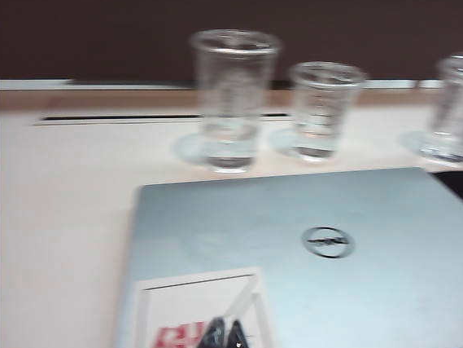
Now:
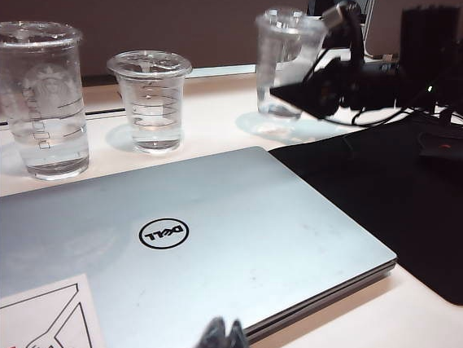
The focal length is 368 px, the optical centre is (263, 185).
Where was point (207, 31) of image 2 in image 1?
[371, 43]
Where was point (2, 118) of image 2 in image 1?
[183, 111]
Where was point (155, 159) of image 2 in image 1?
[310, 166]
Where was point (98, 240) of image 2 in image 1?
[268, 236]
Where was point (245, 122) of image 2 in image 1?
[407, 140]
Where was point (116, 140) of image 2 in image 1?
[277, 143]
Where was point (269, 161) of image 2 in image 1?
[436, 186]
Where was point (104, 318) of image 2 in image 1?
[277, 314]
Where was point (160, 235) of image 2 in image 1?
[325, 244]
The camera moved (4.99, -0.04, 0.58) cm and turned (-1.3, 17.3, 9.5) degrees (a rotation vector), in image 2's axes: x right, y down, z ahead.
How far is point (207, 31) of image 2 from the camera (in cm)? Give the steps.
In image 1: (371, 43)
Lens distortion: small
With the camera's turn undone = (371, 43) rotated by (1.3, -17.3, -9.5) degrees = (233, 31)
Parallax in x = 233 - 207 = 26 px
Pixels from centre = 233 - 263 = -30 px
Depth = (focal length * move right - pixels from centre * move ahead) / parallax = (368 * 4.99 - (-30) * 0.58) / 26 = (1836.32 - (-17.4)) / 26 = 1853.72 / 26 = 71.3 cm
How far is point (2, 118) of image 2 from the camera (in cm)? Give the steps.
In image 1: (183, 111)
Lens distortion: small
With the camera's turn undone = (183, 111) rotated by (1.3, -17.3, -9.5) degrees = (40, 118)
Parallax in x = 40 - 2 = 38 px
Pixels from centre = 40 - 263 = -223 px
Depth = (focal length * move right - pixels from centre * move ahead) / parallax = (368 * 4.99 - (-223) * 0.58) / 38 = (1836.32 - (-129.34)) / 38 = 1965.66 / 38 = 51.7 cm
